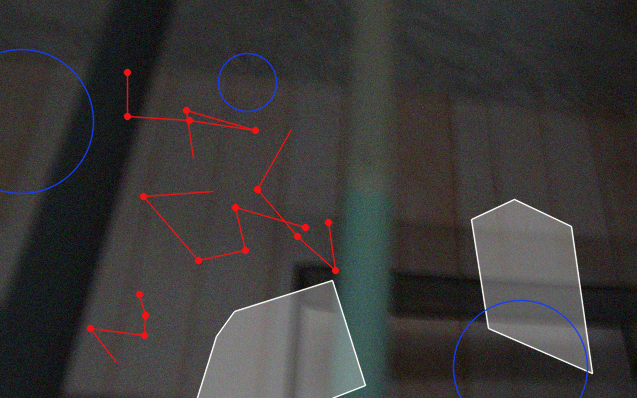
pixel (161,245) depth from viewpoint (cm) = 50
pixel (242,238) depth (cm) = 50
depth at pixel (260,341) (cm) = 46
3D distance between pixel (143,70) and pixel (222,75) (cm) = 48
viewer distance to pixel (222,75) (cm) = 58
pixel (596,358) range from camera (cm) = 45
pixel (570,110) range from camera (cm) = 57
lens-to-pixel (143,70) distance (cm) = 13
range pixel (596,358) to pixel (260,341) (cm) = 35
